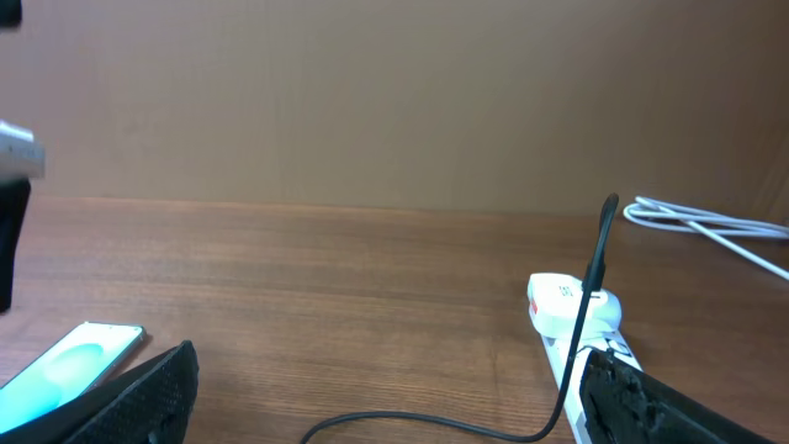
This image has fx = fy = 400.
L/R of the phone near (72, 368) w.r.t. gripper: left
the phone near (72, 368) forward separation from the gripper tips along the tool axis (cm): 17.1
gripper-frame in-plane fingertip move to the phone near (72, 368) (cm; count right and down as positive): [-26.2, 17.3]
